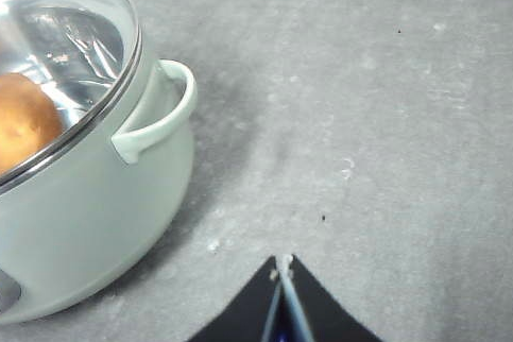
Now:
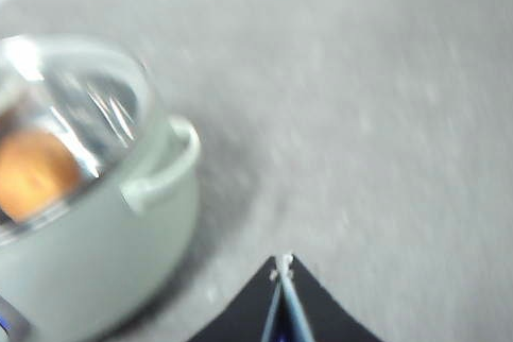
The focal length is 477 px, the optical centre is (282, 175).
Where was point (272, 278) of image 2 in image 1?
on the gripper
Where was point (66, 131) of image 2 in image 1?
[44, 75]
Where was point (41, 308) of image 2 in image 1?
[32, 268]
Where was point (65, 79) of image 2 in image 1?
[39, 16]
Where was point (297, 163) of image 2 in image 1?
[297, 105]
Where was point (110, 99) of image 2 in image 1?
[91, 38]
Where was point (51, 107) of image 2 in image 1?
[26, 49]
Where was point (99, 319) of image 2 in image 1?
[95, 276]
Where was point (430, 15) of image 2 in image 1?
out of view
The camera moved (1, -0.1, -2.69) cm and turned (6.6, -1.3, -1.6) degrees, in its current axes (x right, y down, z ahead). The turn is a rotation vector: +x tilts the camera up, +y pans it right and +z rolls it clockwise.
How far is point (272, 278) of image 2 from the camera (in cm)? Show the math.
Match in image 1: it moves with the camera, so can't triangulate
Estimated depth ≈ 11.1 cm
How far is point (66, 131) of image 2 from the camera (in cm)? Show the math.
Match in image 1: (44, 75)
Lens distortion: small
With the camera's turn undone = (44, 75) rotated by (-6.6, 1.3, 1.6) degrees = (63, 126)
Disparity in y = 126 − 131 = -5 px, too small to triangulate
Estimated depth ≈ 45.1 cm
